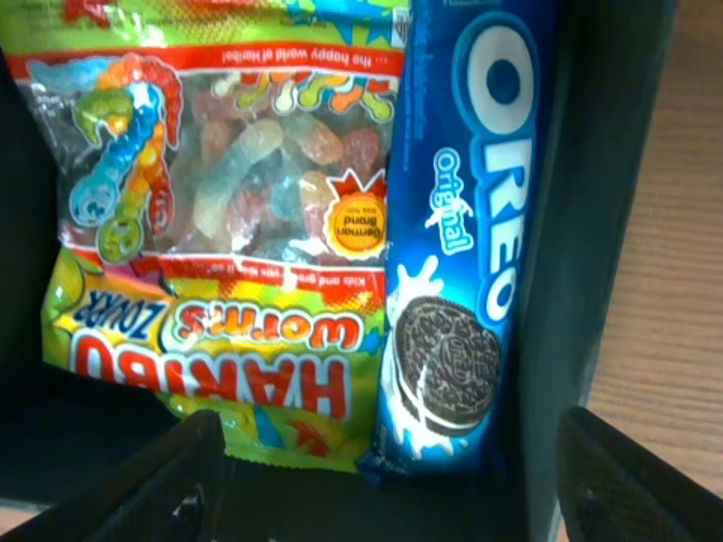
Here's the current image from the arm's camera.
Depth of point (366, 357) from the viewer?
187 mm
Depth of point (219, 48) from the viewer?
167 mm
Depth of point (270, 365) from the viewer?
183 mm
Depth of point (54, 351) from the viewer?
192 mm
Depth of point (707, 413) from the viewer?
191 mm
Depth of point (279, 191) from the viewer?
171 mm
